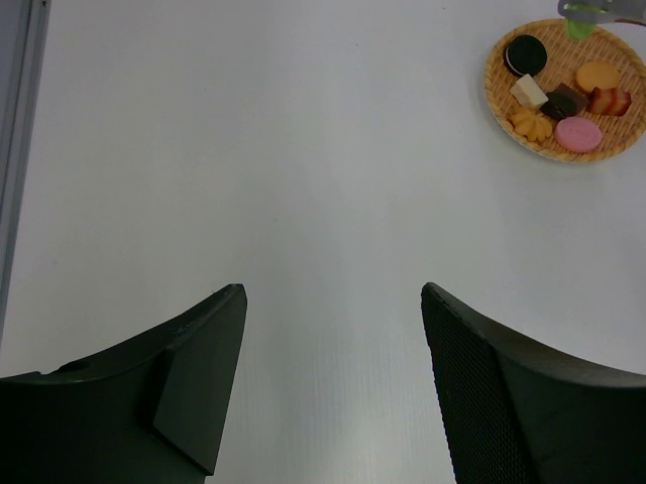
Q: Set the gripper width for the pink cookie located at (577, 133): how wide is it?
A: 4.6 cm
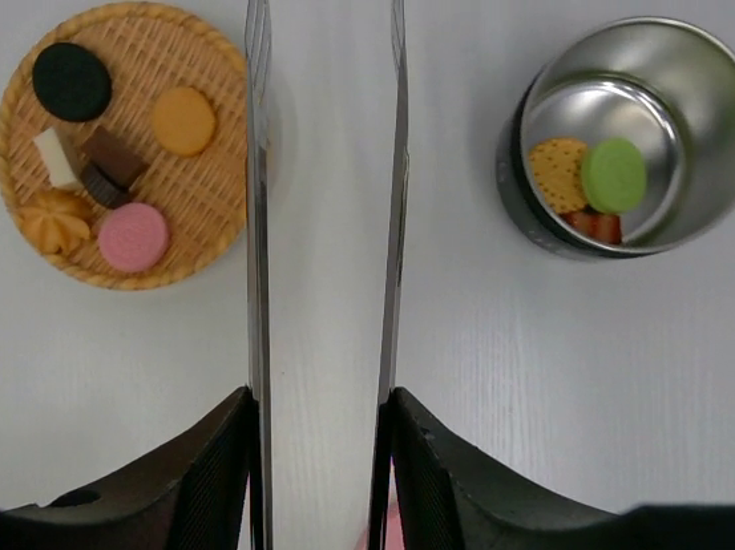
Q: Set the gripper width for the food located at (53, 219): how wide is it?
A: 4.0 cm
